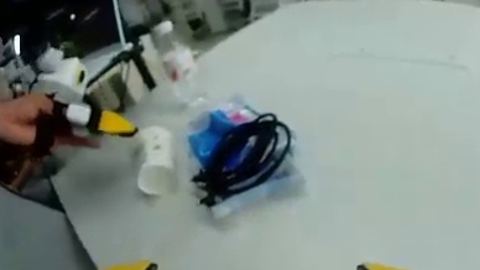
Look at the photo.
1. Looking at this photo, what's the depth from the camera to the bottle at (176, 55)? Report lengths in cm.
~45 cm
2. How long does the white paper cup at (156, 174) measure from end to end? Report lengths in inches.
~4 in
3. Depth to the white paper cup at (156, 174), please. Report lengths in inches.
~13 in
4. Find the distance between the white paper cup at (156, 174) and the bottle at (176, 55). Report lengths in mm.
~241 mm
